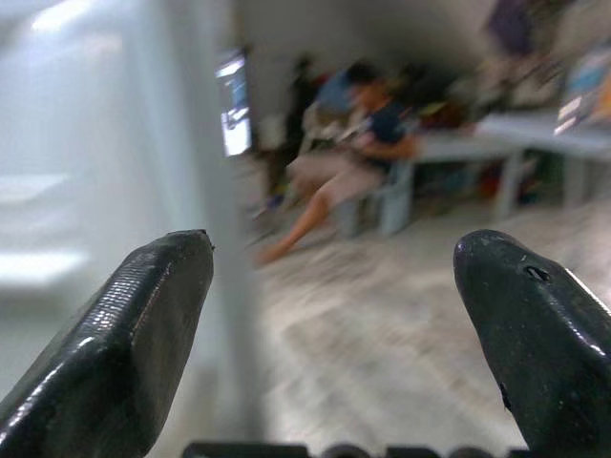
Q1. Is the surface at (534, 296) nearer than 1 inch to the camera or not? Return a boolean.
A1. false

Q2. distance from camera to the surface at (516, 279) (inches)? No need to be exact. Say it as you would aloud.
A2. three inches

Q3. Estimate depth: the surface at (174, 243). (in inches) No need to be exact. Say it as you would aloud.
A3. three inches

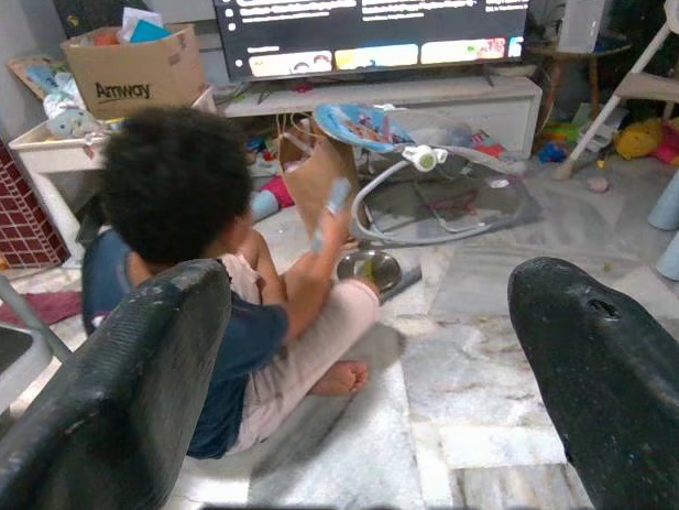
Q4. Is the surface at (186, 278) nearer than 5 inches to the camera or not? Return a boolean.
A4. true

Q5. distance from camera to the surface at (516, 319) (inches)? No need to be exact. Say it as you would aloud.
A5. four inches

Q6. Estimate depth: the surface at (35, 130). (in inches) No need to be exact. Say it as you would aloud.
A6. fifty-three inches

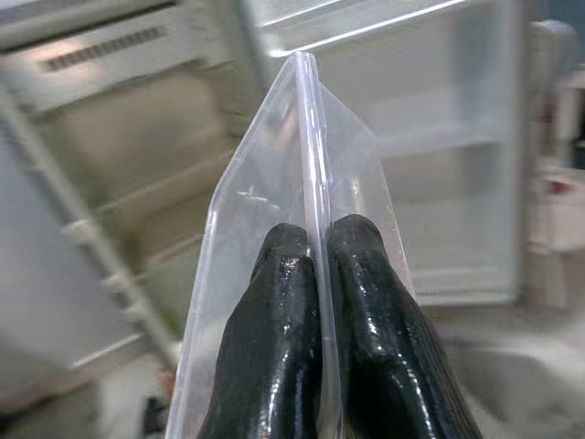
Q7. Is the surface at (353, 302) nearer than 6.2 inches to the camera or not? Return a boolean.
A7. true

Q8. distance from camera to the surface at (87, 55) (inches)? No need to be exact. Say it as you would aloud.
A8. twenty-seven inches

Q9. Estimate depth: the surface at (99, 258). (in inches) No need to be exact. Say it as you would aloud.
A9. twenty-eight inches

